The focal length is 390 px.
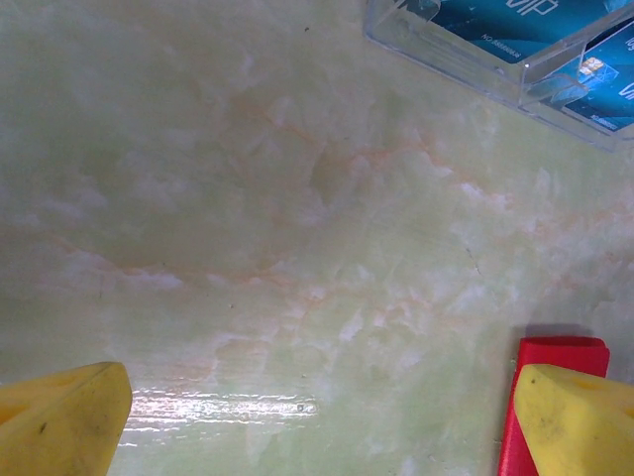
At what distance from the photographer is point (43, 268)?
0.116m

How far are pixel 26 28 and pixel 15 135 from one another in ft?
0.100

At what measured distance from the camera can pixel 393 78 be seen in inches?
6.66

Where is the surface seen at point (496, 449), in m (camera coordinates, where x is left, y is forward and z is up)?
(-0.104, 0.224, -0.123)

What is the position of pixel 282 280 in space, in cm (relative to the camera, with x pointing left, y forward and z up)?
(1.3, 15.3, -1.7)

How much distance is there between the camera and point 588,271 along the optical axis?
253 millimetres

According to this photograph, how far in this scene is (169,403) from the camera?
137mm

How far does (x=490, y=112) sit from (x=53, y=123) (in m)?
0.190

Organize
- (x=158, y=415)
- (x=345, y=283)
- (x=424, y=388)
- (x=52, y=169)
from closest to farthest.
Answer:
(x=52, y=169) < (x=158, y=415) < (x=345, y=283) < (x=424, y=388)

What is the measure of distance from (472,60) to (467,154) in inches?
1.76

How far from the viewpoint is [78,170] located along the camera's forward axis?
0.388ft

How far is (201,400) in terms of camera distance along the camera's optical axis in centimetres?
14.2

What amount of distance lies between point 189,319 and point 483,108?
0.561 feet

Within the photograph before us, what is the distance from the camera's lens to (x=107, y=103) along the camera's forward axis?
0.394 ft

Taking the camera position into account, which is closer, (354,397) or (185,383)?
(185,383)

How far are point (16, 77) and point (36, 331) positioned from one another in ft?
0.243

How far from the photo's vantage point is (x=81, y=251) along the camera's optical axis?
0.395ft

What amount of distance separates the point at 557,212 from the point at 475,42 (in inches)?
4.52

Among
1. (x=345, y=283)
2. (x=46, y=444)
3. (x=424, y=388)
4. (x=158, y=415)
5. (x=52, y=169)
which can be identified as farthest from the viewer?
(x=424, y=388)

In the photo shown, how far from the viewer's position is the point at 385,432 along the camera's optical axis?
0.184 meters

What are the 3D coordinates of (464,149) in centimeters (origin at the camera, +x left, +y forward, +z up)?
(-7.3, 19.2, 4.4)

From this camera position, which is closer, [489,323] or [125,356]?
[125,356]

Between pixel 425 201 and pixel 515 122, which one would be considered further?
pixel 515 122
